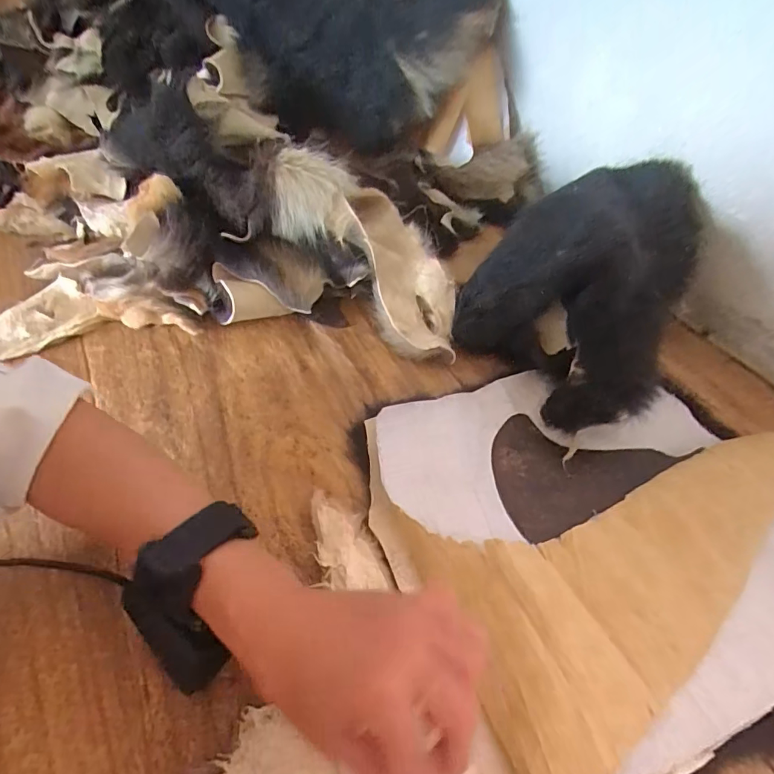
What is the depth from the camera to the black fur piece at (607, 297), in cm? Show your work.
Edge pixels: (578, 177), (576, 432)
Physical size parallel to the image plane ≈ 24.2 cm
Size in pixels = √((578 − 576)² + (432 − 177)²) = 255 px
Focal length ≈ 470 px
Distance from the camera = focal length × physical size / size in pixels = 470 × 24.2 / 255 = 44.6 cm
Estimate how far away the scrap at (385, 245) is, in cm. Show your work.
Edge pixels: (272, 170), (454, 353)
Physical size parallel to the image plane ≈ 25.9 cm
Size in pixels = √((454 − 272)² + (353 − 170)²) = 258 px
Distance from the camera = focal length × physical size / size in pixels = 470 × 25.9 / 258 = 47.2 cm
